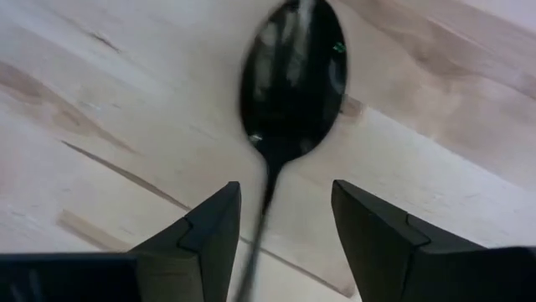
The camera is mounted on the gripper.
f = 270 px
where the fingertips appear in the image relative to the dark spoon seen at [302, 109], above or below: Below
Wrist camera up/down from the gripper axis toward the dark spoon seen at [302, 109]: Up
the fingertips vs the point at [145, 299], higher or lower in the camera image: Higher
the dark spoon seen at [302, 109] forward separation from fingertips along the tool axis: 20 mm
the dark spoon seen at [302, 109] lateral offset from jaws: Right 5 mm
